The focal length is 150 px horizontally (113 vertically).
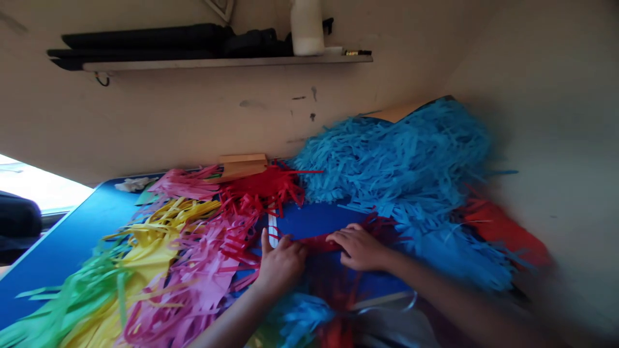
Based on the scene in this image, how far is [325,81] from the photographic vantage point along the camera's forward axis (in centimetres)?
42.7

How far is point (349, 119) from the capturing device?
1.608 ft

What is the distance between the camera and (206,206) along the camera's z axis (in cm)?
46.6

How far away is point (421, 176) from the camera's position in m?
0.407

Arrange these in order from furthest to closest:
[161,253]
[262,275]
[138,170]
[138,170] > [161,253] > [262,275]

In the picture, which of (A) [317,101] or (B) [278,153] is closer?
(A) [317,101]

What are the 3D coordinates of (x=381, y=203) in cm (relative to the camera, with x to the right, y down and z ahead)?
(19.4, 11.3, 43.5)

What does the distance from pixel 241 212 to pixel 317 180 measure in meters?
0.254

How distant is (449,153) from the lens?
37.3cm

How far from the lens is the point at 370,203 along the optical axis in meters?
0.452

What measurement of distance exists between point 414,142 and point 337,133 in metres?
0.203

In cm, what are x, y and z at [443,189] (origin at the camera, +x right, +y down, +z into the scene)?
(33.3, 5.4, 39.0)

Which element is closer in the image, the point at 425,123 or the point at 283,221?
the point at 425,123

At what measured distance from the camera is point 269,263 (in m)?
0.293

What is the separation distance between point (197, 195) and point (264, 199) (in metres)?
0.220

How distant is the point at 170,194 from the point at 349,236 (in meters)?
0.574

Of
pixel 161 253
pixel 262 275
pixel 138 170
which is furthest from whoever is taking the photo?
pixel 138 170

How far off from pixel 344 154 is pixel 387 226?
0.289 m

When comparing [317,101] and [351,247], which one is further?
[317,101]

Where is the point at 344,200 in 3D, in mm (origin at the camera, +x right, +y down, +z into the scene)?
(99, 113, 486)

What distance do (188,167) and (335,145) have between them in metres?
0.596

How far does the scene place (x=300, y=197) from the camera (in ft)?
1.580

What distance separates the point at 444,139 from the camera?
0.345 metres
